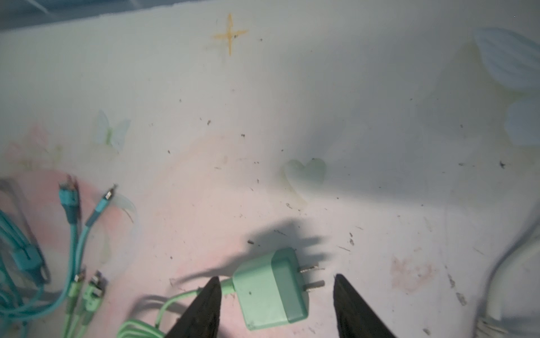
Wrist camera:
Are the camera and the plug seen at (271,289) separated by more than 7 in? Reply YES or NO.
NO
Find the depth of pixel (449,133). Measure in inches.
5.5 in
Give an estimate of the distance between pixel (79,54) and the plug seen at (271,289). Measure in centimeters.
28.8 cm
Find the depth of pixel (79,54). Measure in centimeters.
20.0 cm
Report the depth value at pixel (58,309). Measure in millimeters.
193 mm
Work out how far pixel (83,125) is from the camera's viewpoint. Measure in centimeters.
19.6 cm
